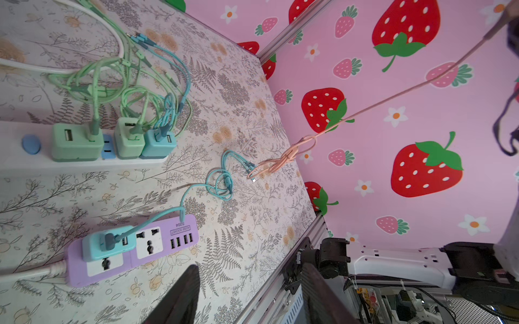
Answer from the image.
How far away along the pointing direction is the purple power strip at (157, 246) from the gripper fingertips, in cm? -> Looks like 11.8 cm.
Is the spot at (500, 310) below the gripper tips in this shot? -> Yes.
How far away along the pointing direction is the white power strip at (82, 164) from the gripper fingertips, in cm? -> Looks like 13.9 cm.
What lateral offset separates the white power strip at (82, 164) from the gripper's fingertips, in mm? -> Roughly 210 mm to the left.
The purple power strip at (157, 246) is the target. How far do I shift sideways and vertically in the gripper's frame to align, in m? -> It's 0.134 m to the left and 0.119 m down.
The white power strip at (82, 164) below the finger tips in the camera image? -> No.
